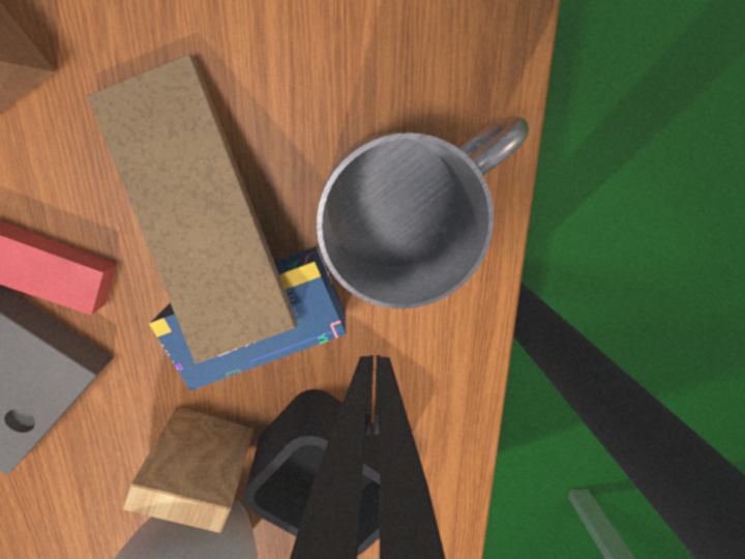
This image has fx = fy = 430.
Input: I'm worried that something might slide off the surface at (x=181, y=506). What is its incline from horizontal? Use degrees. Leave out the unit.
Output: 0
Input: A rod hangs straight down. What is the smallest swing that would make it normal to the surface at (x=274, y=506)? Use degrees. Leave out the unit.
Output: 90
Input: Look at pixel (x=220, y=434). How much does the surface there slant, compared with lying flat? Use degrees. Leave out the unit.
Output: 90
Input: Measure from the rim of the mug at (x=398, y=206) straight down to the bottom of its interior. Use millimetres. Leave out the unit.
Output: 51
